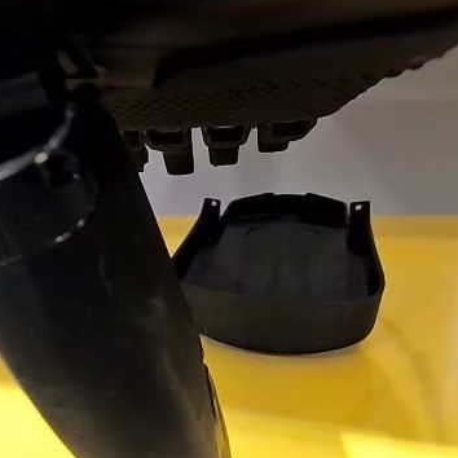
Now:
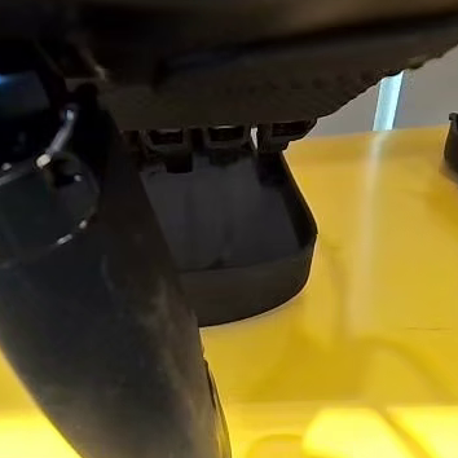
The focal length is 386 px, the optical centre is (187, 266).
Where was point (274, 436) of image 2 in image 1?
[373, 451]
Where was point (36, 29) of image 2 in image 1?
on the gripper
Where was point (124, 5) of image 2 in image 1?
on the gripper
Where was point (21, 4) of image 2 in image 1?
on the gripper
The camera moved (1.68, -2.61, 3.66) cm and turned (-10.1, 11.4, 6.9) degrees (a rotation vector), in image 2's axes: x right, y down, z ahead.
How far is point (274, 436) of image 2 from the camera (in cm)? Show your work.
Match in image 1: (373, 451)
Lens distortion: small
With the camera's turn undone = (373, 451) rotated by (10.1, -11.4, -6.9) degrees = (292, 347)
Parallax in y = 347 - 436 = -89 px
Pixels from centre = 347 - 266 = 81 px
Depth = (focal length · move down - pixels from centre · move ahead) / parallax = (386 · (-2.61) - 81 · 3.66) / (-89) = (-1007.46 - 296.46) / (-89) = -1303.92 / (-89) = 14.7 cm
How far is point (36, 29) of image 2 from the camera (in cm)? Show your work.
Match in image 1: it moves with the camera, so can't triangulate
Estimated depth ≈ 4.9 cm
